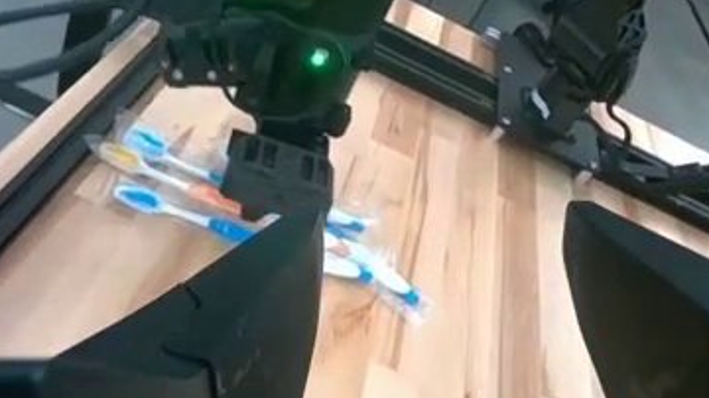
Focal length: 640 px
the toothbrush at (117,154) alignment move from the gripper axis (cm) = left by 20.5; down by 12.1
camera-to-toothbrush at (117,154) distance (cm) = 44.6
